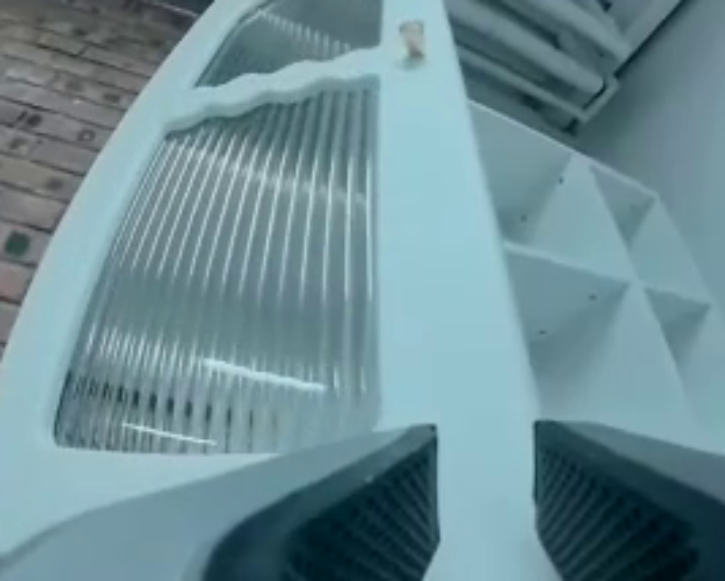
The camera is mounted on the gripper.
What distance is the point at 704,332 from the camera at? 64.7 centimetres
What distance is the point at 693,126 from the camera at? 97.6 centimetres
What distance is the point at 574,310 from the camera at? 61.7 centimetres
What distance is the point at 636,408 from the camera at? 51.3 centimetres
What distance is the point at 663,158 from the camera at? 108.9 centimetres
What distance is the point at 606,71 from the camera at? 116.0 centimetres
